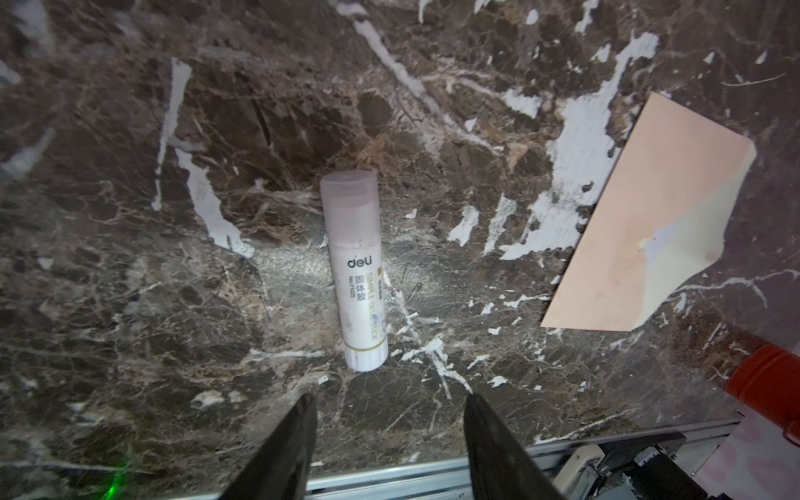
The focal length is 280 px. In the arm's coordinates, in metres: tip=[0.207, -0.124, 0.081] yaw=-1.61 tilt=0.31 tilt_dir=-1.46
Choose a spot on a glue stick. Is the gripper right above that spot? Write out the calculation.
Glue stick: at (348, 188)
Going straight down, the gripper lands at: (354, 316)
Gap right in the image ≈ 0.000 m
Gap up in the image ≈ 0.059 m
Image right, in the arm's axes = (cos(yaw), sin(yaw)) = (cos(-1.61), sin(-1.61)) = (-0.039, -0.999)
Image up, in the arm's axes = (-sin(yaw), cos(yaw)) = (0.999, -0.039)
Move = gap right × image right + gap up × image up = 0.000 × (-0.039, -0.999) + 0.059 × (0.999, -0.039) = (0.059, -0.002) m
Target = tip + move = (0.207, -0.124) + (0.059, -0.002) = (0.266, -0.126) m
Length of the move = √(0.059² + (-0.002)²) = 0.059 m
Lined up (within 0.02 m)? 0.059 ≥ 0.02, so no
